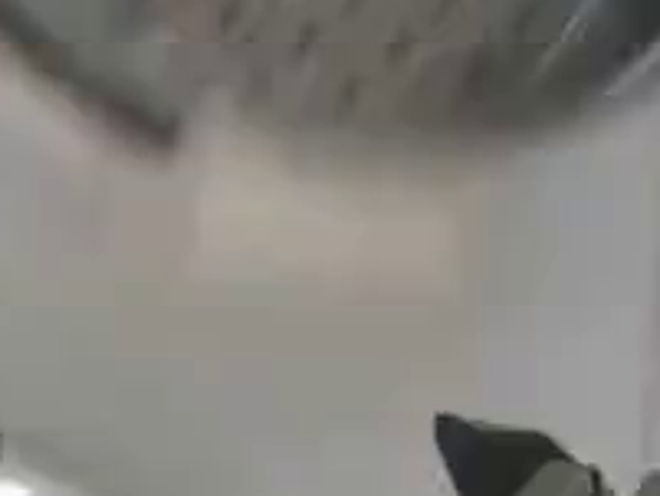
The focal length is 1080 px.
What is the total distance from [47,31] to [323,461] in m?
0.28

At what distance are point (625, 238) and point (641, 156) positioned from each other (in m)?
0.05

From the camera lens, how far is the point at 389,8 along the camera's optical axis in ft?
1.20

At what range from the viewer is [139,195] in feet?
1.55

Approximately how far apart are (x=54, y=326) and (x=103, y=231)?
0.05 meters

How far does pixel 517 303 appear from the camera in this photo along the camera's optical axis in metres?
0.56

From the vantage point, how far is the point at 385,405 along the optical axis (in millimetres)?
521

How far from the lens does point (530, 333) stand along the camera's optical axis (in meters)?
0.56

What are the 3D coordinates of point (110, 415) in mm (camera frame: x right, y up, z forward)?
(-97, -72, 461)

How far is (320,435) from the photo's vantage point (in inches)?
19.90

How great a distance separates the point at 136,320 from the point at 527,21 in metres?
0.21

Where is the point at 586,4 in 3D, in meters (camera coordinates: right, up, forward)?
(0.088, 0.086, 0.389)

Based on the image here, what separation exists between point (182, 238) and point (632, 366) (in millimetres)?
254

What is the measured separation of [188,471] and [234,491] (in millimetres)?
24

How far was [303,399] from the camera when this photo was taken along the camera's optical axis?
1.649 ft

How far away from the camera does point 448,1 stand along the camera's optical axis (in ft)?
1.23

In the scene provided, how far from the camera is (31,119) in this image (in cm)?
45.1

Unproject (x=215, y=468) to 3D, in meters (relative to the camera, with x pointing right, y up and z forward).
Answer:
(-0.053, -0.098, 0.482)
